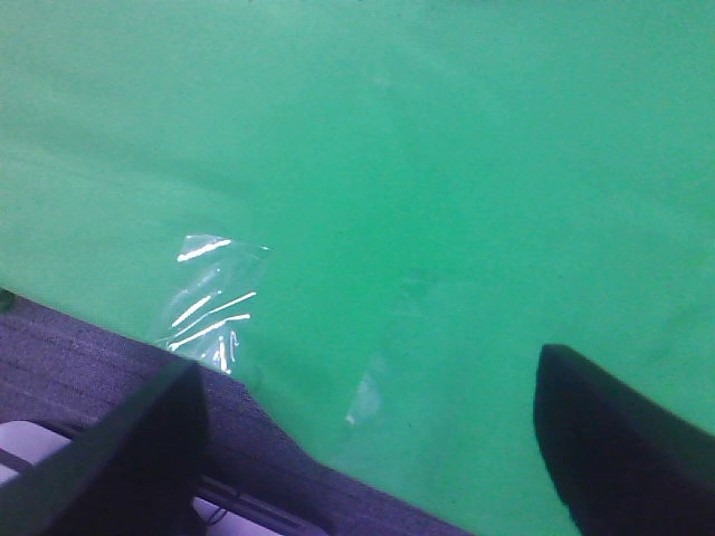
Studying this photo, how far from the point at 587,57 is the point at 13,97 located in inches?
15.99

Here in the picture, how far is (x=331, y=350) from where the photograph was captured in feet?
1.115

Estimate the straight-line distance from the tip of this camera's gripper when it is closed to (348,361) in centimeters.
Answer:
22.1

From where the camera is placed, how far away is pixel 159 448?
99 mm

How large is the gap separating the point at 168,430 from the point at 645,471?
7.9 centimetres

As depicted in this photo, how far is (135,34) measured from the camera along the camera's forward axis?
41.1 cm

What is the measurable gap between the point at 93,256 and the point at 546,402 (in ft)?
1.067

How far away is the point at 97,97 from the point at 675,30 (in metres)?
0.414

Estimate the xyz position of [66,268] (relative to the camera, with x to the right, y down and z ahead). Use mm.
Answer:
(-187, 14, 362)

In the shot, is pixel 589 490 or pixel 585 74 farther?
pixel 585 74

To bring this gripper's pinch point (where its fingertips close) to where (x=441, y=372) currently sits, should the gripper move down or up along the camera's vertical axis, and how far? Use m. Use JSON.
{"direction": "down", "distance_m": 0.043}

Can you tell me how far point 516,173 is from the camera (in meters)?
0.372

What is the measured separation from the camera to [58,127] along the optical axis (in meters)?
0.391

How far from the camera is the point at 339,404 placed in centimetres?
33.0

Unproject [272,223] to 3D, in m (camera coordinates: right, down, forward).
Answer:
(-0.056, -0.015, 0.364)

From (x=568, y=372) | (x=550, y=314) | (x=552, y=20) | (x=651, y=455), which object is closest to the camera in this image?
(x=651, y=455)

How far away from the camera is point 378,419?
327mm

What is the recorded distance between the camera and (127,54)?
0.406 metres

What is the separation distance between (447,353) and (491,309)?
3.9 centimetres

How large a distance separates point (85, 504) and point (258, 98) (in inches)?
13.87

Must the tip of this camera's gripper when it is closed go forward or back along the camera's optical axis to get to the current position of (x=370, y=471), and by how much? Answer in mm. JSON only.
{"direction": "forward", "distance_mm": 199}

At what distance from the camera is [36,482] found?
0.067 m

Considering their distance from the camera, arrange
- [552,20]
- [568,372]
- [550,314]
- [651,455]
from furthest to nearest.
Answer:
[552,20]
[550,314]
[568,372]
[651,455]

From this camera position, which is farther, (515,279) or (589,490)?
(515,279)

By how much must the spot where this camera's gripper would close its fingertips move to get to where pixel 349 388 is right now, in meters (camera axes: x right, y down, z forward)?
(-0.005, 0.053, 0.213)

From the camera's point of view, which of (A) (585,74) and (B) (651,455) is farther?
(A) (585,74)

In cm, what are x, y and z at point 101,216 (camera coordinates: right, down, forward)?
(-16.9, -2.1, 37.1)
